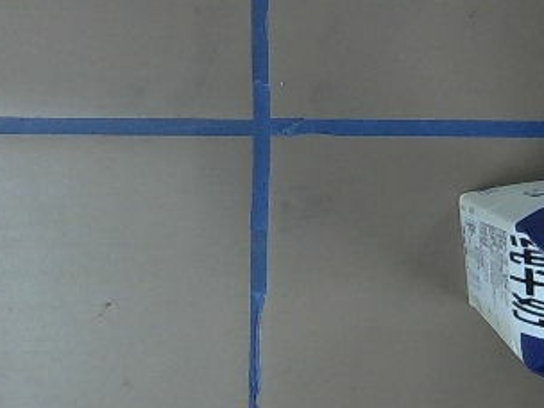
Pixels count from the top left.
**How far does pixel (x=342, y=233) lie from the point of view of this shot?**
Roughly 19.9 in from the viewpoint.

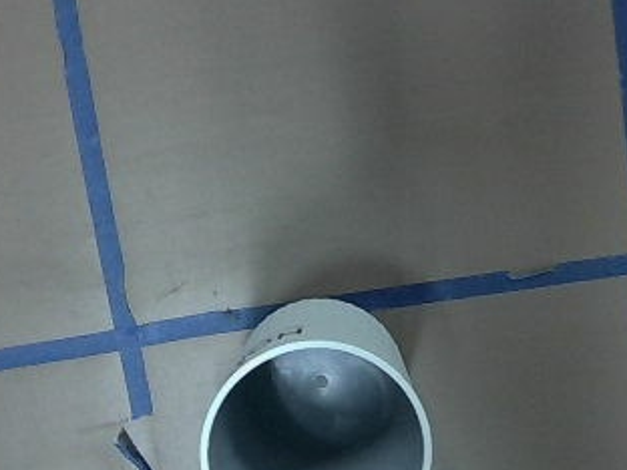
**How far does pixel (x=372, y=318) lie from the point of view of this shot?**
Roughly 16.3 in from the viewpoint.

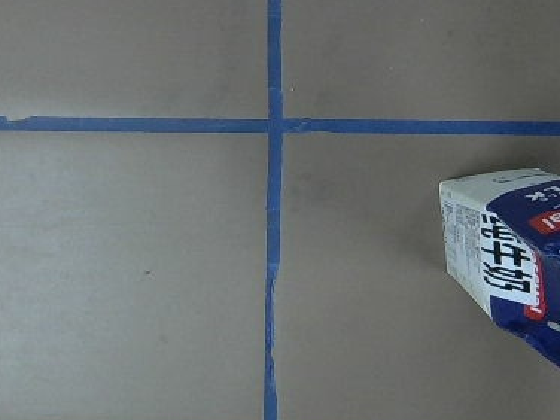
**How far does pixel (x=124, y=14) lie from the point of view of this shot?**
Roughly 19.0 in from the viewpoint.

